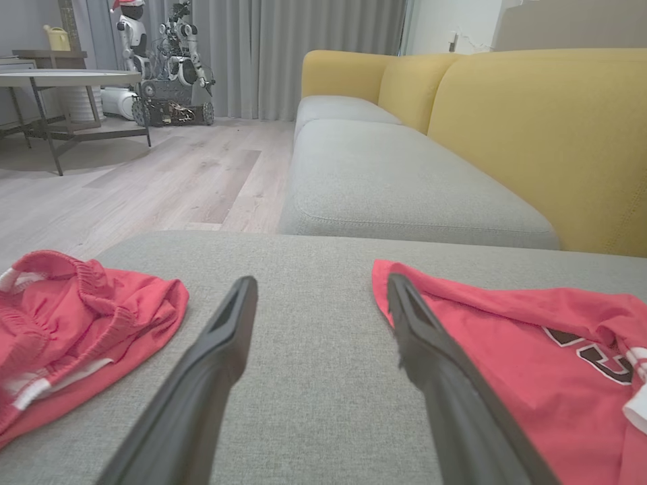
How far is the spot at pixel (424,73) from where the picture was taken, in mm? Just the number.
1631
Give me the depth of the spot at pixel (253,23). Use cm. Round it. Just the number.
318
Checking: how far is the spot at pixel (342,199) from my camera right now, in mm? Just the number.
650
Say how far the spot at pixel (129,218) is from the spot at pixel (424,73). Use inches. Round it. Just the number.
59
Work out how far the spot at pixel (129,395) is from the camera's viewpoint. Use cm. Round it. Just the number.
22
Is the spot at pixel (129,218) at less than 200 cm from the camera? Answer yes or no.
Yes.
